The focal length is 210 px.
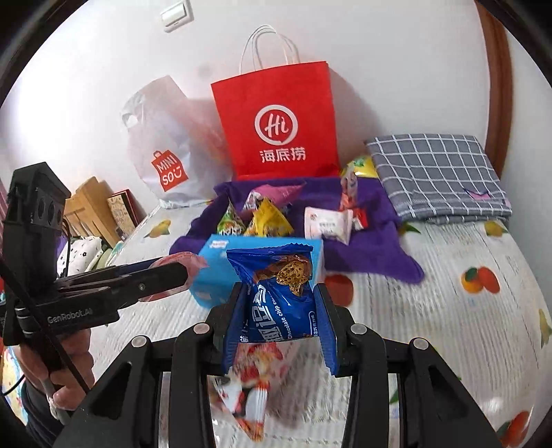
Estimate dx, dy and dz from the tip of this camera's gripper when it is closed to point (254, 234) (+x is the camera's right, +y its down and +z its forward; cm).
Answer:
(-3.7, -3.7, 17.0)

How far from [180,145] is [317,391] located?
0.479 meters

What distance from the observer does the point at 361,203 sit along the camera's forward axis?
1.245 feet

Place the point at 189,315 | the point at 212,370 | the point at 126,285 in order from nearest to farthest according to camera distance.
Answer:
the point at 212,370 < the point at 126,285 < the point at 189,315

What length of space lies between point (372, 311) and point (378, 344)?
17.7 centimetres

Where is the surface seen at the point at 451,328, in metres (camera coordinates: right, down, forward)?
(0.200, 0.111, 0.169)

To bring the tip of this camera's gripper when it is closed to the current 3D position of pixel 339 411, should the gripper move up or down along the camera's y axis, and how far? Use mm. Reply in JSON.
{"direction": "down", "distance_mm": 128}

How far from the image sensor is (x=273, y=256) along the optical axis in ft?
0.415

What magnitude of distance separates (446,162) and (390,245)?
0.313 m

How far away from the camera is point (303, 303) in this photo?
10.6 cm

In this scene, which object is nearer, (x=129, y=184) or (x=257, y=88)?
(x=257, y=88)

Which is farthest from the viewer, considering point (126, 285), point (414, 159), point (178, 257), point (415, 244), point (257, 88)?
point (414, 159)

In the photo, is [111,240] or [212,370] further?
[111,240]

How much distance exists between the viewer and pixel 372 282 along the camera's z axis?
0.823 ft

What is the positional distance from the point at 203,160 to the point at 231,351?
1.442 feet

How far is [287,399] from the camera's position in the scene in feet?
0.523

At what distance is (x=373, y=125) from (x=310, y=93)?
0.642ft

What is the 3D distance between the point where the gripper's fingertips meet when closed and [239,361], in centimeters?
7.5

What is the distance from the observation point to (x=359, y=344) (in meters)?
0.069

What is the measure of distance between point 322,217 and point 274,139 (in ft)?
0.633

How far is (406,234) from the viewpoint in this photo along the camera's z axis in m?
0.299

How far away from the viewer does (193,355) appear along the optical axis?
61mm

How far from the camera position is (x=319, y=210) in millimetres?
320

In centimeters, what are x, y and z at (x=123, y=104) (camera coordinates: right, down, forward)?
(-51.2, -42.3, 45.3)

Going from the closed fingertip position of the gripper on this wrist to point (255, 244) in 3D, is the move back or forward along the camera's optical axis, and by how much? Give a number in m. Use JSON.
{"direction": "forward", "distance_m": 0.126}

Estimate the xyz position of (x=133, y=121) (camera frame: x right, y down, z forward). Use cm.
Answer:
(-31.8, -24.5, 33.0)

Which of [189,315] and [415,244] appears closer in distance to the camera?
[189,315]
